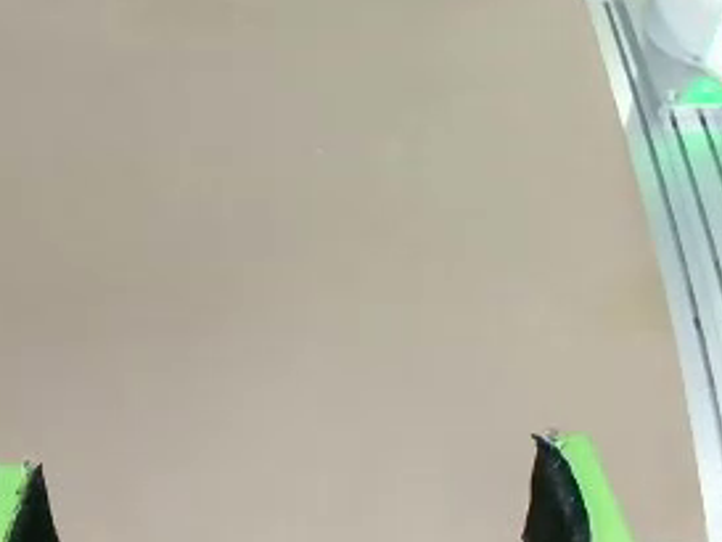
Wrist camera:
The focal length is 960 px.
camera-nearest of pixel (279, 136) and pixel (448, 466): pixel (448, 466)
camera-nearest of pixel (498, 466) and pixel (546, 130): pixel (498, 466)
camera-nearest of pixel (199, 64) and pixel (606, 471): pixel (606, 471)
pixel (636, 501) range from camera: 50.3 cm
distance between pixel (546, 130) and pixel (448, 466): 27.0 cm
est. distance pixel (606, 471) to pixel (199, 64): 43.2 cm
